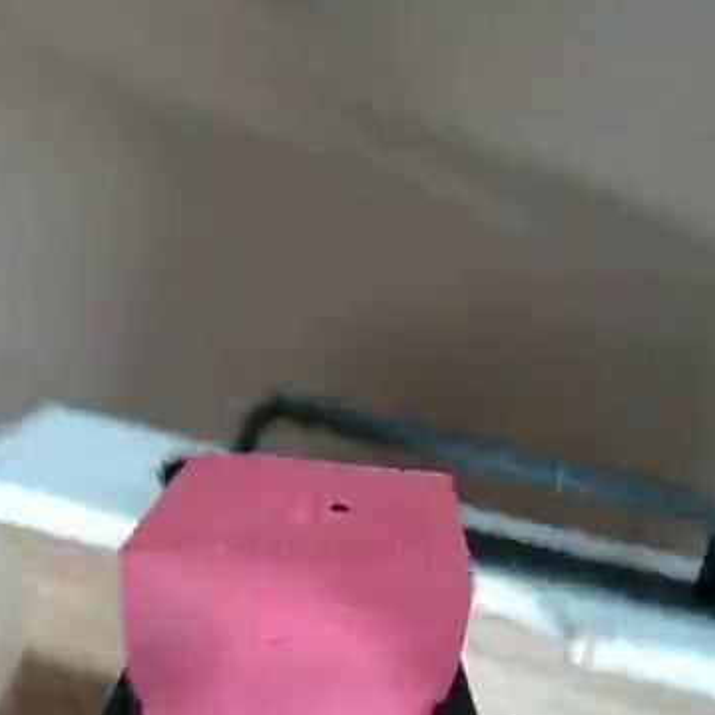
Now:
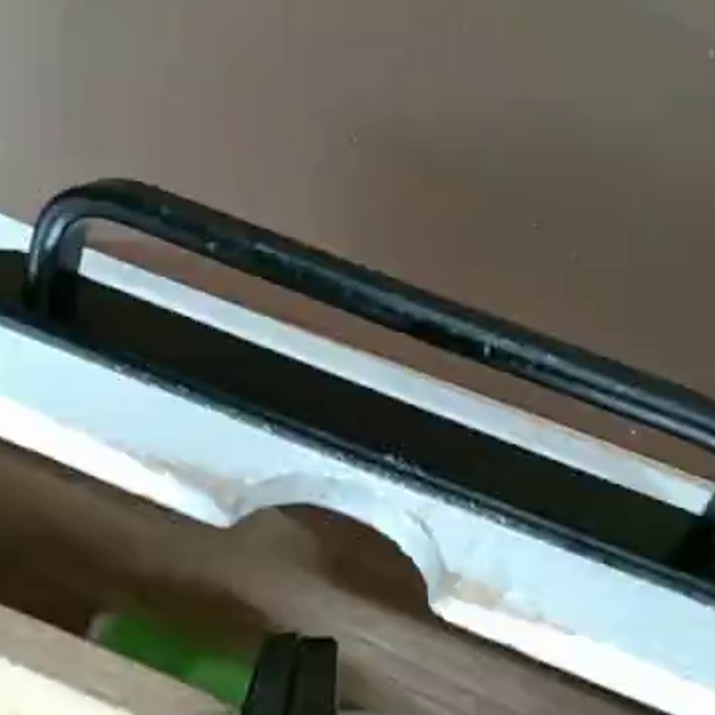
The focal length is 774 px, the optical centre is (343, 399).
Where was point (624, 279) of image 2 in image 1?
hidden
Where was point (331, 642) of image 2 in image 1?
on the gripper
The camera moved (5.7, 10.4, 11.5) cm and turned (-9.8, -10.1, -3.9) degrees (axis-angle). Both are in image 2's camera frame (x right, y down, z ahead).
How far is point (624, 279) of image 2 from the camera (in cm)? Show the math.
In image 1: hidden, so can't triangulate
Depth ~ 29.8 cm
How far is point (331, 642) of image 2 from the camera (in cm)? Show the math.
In image 1: it moves with the camera, so can't triangulate
Depth ~ 14.5 cm
